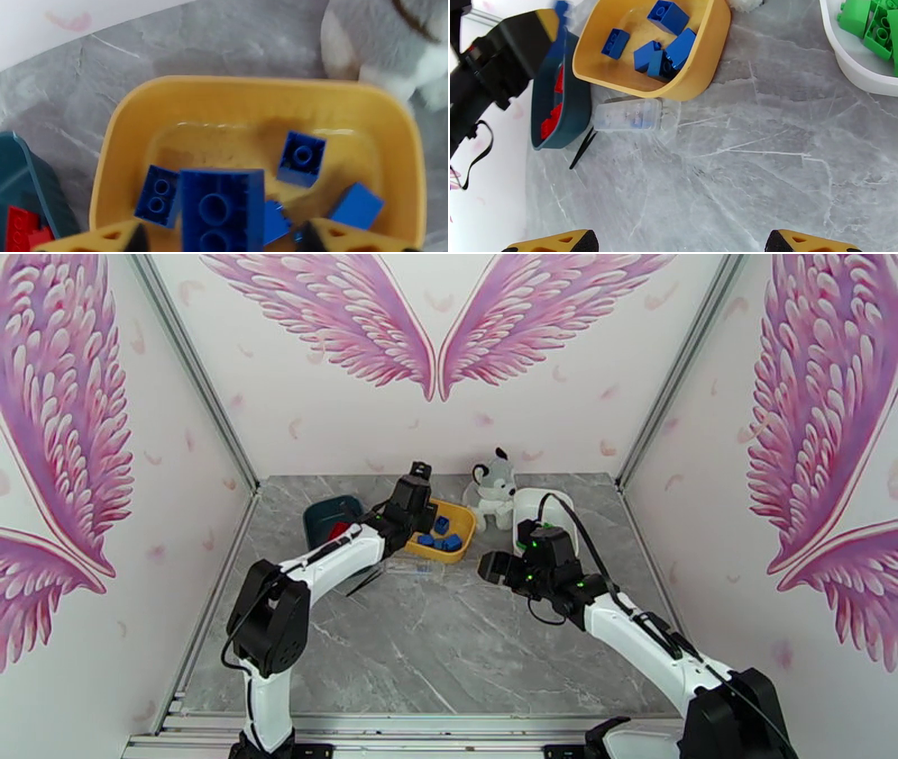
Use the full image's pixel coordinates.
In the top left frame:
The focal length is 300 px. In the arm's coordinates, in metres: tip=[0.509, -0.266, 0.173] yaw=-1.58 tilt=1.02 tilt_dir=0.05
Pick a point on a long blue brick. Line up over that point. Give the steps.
Long blue brick: pixel (221, 229)
Spot straight below the gripper: (234, 234)
Error right in the picture ≈ -0.004 m
Error up in the picture ≈ 0.002 m
Picture right, in the arm's axes = (cos(yaw), sin(yaw)) = (cos(-1.58), sin(-1.58)) = (-0.009, -1.000)
Picture up, in the arm's axes = (-sin(yaw), cos(yaw)) = (1.000, -0.009)
Move = error right × picture right + error up × picture up = -0.004 × (-0.009, -1.000) + 0.002 × (1.000, -0.009) = (0.002, 0.004) m
Goal = tip + move = (0.509, -0.266) + (0.002, 0.004) = (0.511, -0.262) m
Distance to move = √(0.002² + 0.004²) = 0.004 m
Lined up already (within 0.02 m)? 0.004 < 0.02, so yes
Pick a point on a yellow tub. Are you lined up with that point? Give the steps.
Yellow tub: pixel (255, 87)
Spot straight below the gripper: (234, 234)
Error right in the picture ≈ 0.012 m
Error up in the picture ≈ 0.113 m
Picture right, in the arm's axes = (cos(yaw), sin(yaw)) = (cos(-1.58), sin(-1.58)) = (-0.009, -1.000)
Picture up, in the arm's axes = (-sin(yaw), cos(yaw)) = (1.000, -0.009)
Move = error right × picture right + error up × picture up = 0.012 × (-0.009, -1.000) + 0.113 × (1.000, -0.009) = (0.113, -0.013) m
Goal = tip + move = (0.509, -0.266) + (0.113, -0.013) = (0.622, -0.279) m
Distance to move = √(0.113² + (-0.013)²) = 0.114 m
Lined up (within 0.02 m)? 0.114 ≥ 0.02, so no
